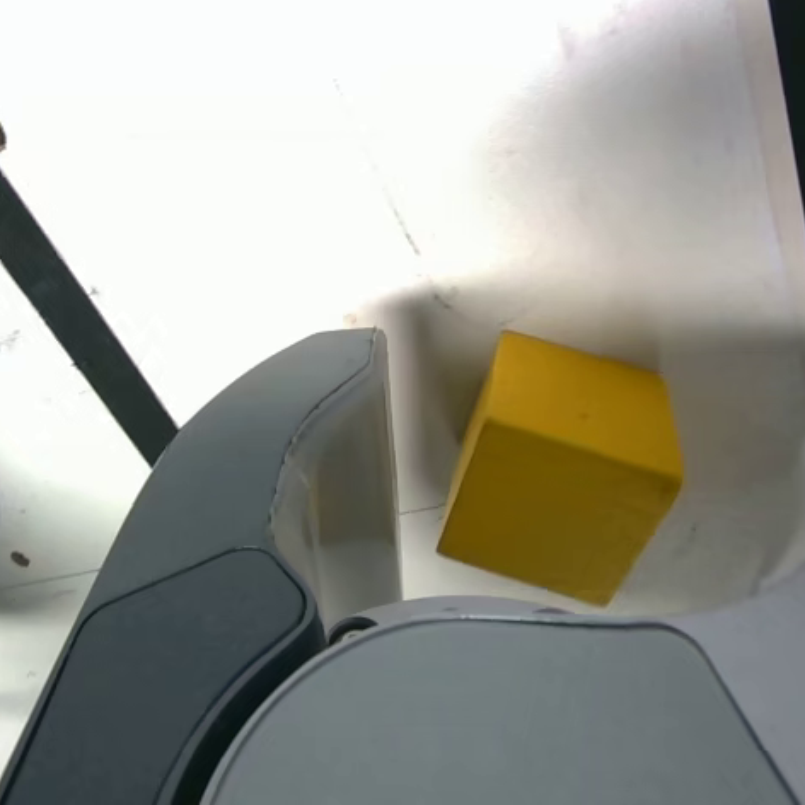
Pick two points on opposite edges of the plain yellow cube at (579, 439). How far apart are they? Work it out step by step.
True size ≈ 5.4 cm
Edges: (533, 583), (605, 359)
Size in the image = √((605 − 533)² + (583 − 359)²) = 235 px
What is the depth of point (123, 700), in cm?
6.2
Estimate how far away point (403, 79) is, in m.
0.14
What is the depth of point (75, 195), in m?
0.17
